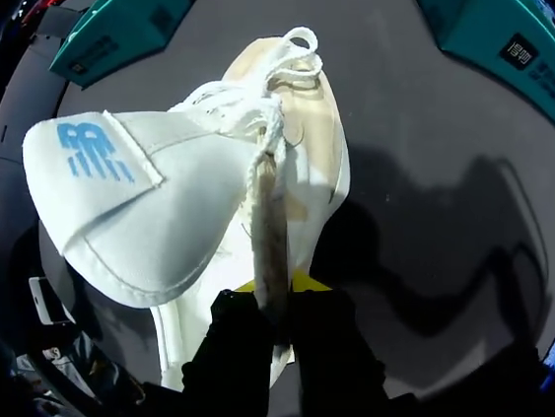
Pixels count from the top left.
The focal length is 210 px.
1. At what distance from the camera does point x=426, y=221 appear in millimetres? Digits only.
150
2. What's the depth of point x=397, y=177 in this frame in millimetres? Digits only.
157
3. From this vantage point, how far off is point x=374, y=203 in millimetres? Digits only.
162
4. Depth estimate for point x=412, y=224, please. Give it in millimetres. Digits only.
154
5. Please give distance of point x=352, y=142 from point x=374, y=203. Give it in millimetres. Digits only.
56
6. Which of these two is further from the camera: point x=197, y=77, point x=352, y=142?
point x=197, y=77
